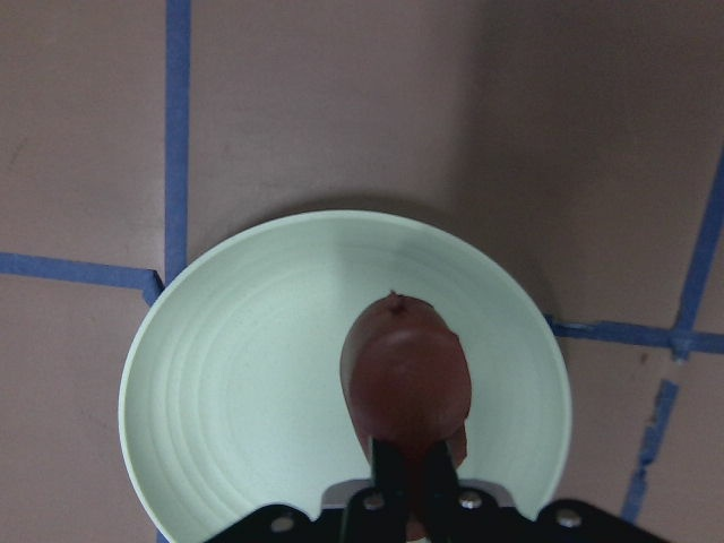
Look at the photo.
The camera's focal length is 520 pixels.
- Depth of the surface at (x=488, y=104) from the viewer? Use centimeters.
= 22.3
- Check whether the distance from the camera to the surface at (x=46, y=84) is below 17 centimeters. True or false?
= False.
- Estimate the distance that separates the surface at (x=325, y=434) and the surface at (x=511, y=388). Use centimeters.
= 9.3
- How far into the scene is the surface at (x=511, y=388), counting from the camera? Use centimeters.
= 24.4
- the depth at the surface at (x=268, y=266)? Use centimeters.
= 23.2
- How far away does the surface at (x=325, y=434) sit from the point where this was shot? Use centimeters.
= 25.8
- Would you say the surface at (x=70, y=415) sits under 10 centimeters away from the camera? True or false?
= False.
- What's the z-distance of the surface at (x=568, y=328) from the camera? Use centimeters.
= 24.8
